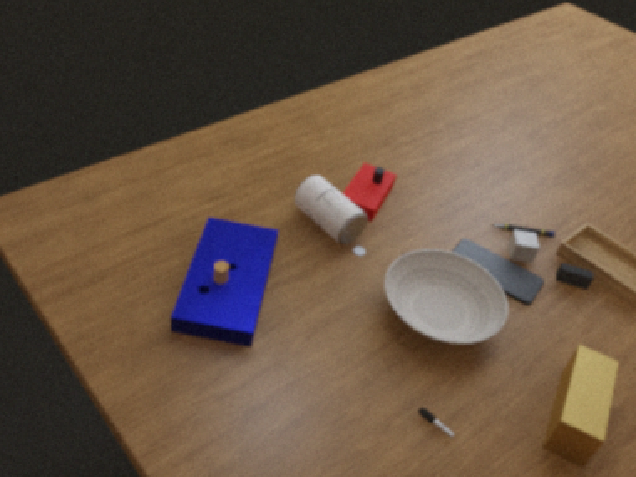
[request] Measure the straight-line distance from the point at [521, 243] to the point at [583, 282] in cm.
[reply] 11.5
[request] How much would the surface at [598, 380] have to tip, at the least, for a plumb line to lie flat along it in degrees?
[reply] 90
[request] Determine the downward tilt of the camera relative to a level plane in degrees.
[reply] 43
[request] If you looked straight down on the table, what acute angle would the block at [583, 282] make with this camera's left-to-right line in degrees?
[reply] 17
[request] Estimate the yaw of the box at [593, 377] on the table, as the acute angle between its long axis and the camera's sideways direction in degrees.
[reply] 64
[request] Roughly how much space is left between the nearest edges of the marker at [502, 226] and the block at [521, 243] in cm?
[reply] 3.5
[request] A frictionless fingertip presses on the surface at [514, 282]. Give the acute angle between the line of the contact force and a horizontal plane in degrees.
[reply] 90
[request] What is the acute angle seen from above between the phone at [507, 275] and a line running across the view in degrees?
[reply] 35
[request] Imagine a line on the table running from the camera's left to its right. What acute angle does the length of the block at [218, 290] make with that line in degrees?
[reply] 83
